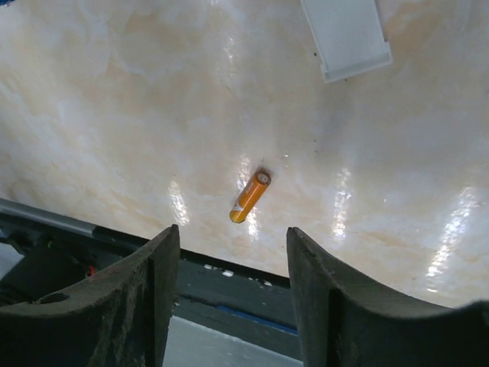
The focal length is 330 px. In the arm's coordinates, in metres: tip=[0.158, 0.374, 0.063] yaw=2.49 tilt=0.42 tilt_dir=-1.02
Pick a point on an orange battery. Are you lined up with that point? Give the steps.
Orange battery: pixel (250, 197)
Spot straight below the gripper: (269, 168)
Error right in the image ≈ -0.008 m
Error up in the image ≈ -0.019 m
Image right, in the arm's axes = (cos(yaw), sin(yaw)) = (cos(2.49), sin(2.49)) = (-0.795, 0.606)
Image up, in the arm's axes = (-sin(yaw), cos(yaw)) = (-0.606, -0.795)
Move = error right × image right + error up × image up = -0.008 × (-0.795, 0.606) + (-0.019) × (-0.606, -0.795) = (0.018, 0.010) m
New position = tip + move = (0.158, 0.374) + (0.018, 0.010) = (0.176, 0.384) m
Distance to move = √(0.018² + 0.010²) = 0.021 m
Lined up (within 0.02 m)? 0.021 ≥ 0.02, so no
